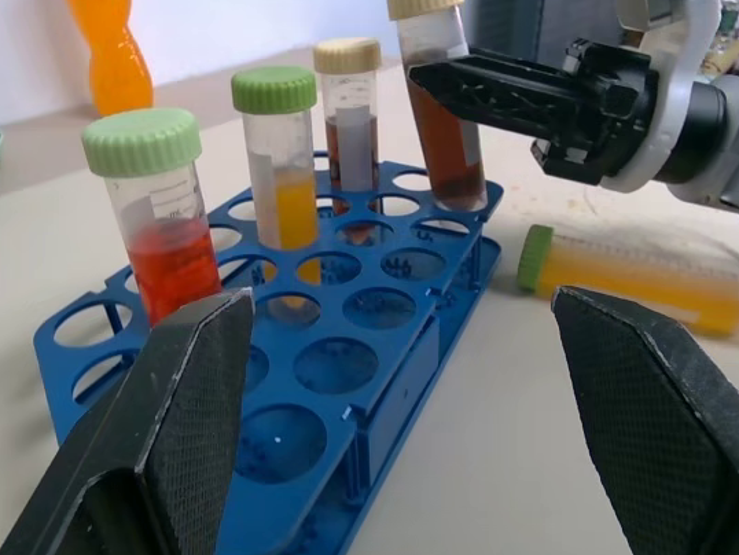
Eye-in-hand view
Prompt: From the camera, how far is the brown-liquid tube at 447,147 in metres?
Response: 0.253 m

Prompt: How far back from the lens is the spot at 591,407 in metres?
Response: 0.091 m

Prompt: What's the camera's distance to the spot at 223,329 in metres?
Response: 0.084 m

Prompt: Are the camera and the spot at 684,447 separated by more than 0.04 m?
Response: Yes

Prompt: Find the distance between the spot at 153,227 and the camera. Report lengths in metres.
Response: 0.168 m

